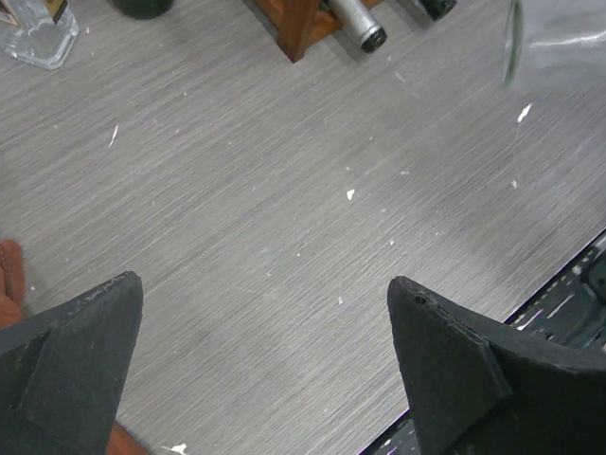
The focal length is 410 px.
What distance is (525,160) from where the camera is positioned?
0.468 meters

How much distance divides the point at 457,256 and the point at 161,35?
1.257 ft

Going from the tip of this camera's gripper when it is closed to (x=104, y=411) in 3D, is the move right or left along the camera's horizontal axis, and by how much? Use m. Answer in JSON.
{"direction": "left", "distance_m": 0.042}

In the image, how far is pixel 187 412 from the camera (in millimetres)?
341

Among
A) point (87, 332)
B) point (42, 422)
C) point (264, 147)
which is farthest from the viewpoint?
point (264, 147)

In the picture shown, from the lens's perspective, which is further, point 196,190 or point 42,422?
point 196,190

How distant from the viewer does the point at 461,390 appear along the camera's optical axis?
9.1cm

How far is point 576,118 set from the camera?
495 millimetres

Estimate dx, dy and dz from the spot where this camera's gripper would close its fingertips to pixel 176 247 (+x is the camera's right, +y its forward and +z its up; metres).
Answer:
(-0.103, 0.224, 0.000)

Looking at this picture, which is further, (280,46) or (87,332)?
(280,46)

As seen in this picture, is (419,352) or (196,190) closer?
(419,352)

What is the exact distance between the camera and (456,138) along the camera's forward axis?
1.504ft

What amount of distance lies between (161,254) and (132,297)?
0.247 metres

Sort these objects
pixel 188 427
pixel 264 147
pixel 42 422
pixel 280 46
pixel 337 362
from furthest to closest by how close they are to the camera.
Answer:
pixel 280 46, pixel 264 147, pixel 337 362, pixel 188 427, pixel 42 422

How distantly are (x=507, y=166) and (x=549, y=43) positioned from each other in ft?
0.695

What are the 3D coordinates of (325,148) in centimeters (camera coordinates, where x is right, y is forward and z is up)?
(2.2, 42.6, 8.1)

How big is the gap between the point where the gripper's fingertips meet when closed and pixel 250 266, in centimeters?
23.6

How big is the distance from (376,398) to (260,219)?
19.6 centimetres

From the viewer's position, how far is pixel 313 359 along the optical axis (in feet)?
1.223

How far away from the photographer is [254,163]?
40.7 centimetres

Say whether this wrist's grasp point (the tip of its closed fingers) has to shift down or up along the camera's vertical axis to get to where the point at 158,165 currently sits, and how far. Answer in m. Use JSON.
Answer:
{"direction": "up", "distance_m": 0.079}

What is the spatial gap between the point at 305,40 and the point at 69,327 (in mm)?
393

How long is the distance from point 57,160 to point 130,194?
3.04 inches

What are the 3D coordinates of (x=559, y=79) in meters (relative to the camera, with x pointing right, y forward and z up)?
(0.169, 0.283, 0.098)

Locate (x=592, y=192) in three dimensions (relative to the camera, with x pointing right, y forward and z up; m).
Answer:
(0.317, 0.473, 0.038)

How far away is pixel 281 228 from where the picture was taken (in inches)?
15.60

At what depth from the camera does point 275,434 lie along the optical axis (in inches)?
13.82
